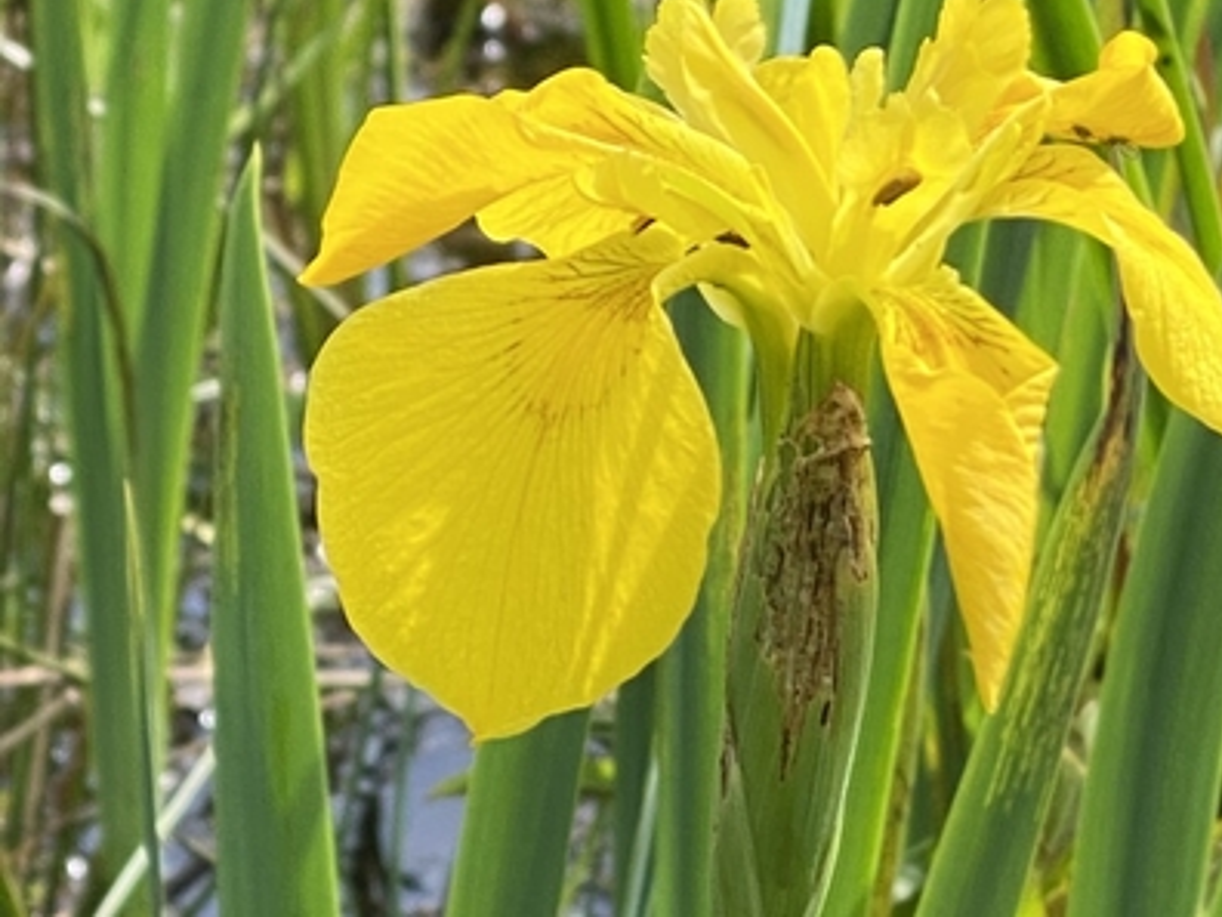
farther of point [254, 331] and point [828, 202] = Point [254, 331].
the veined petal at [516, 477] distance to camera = 290 mm.
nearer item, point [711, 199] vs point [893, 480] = Point [711, 199].
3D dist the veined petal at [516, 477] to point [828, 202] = 41 mm.
